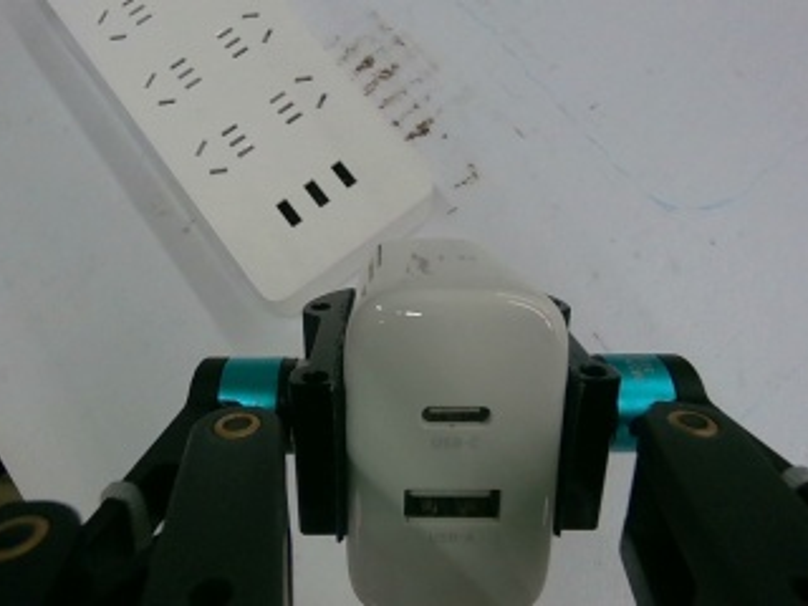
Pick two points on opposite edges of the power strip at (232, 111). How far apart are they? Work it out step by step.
Physical size ≈ 8.5 cm
Edges: (164, 163), (320, 46)
Size in pixels = √((320 - 164)² + (163 - 46)²) = 195 px
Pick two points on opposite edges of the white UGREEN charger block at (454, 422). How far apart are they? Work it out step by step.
Physical size ≈ 3.0 cm
Edges: (347, 422), (559, 422)
Size in pixels = 559 - 347 = 212 px
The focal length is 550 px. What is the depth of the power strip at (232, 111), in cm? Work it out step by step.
Depth = focal length × physical size / size in pixels = 550 × 8.5 / 195 = 24.0 cm
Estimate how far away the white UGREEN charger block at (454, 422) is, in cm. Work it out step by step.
Depth = focal length × physical size / size in pixels = 550 × 3.0 / 212 = 7.8 cm
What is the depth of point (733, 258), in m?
0.24
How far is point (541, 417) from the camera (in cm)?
7.6
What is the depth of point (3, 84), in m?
0.27
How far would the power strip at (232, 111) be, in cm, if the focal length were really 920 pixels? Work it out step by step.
Depth = focal length × physical size / size in pixels = 920 × 8.5 / 195 = 40.1 cm
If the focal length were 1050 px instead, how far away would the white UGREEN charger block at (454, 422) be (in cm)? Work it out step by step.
Depth = focal length × physical size / size in pixels = 1050 × 3.0 / 212 = 14.9 cm
